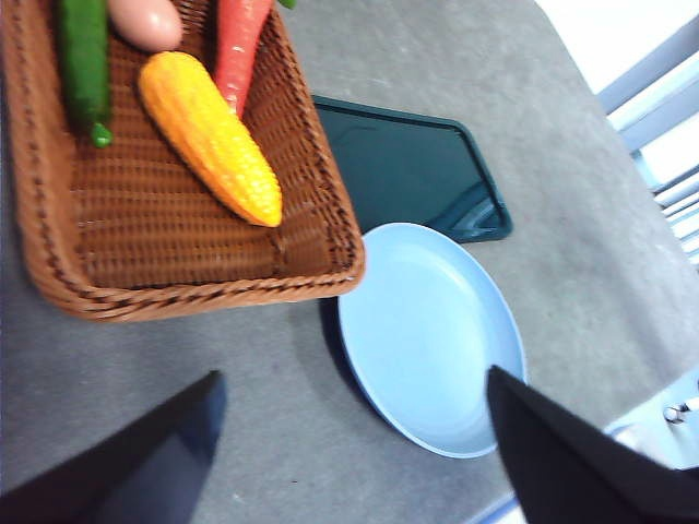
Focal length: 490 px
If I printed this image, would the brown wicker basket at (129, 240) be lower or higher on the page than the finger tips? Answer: higher
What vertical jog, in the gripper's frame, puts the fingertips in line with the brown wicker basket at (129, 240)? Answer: down 24 millimetres
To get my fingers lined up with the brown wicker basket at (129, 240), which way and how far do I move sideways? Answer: left 142 millimetres
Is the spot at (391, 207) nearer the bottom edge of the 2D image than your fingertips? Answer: no
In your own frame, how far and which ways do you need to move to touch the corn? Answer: left 98 millimetres, up 34 millimetres and forward 230 millimetres
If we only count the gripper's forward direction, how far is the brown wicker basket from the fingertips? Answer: roughly 188 millimetres
